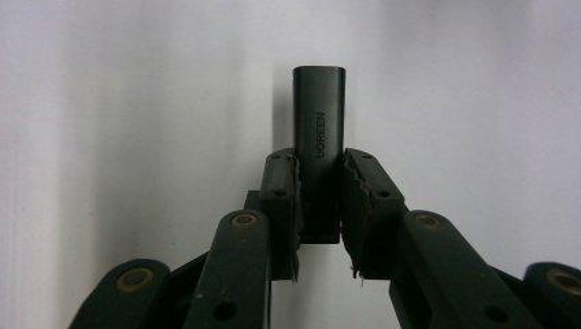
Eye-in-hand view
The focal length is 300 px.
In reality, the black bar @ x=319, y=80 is 1.4 cm wide.
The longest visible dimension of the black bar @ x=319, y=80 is 5.3 cm.
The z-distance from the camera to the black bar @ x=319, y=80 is 8.6 cm.
